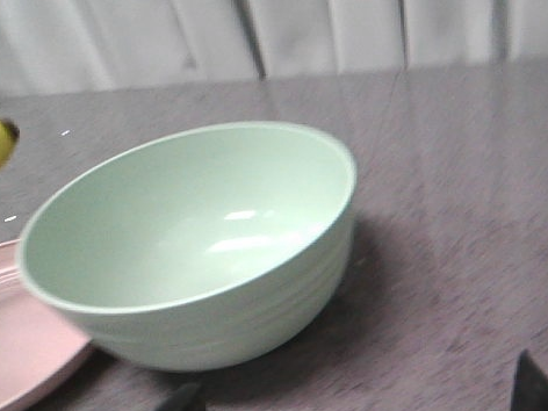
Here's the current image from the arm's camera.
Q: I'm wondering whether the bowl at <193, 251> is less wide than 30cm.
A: Yes
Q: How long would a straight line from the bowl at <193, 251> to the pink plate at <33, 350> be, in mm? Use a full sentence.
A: A string stretched from the bowl at <193, 251> to the pink plate at <33, 350> would measure 126mm.
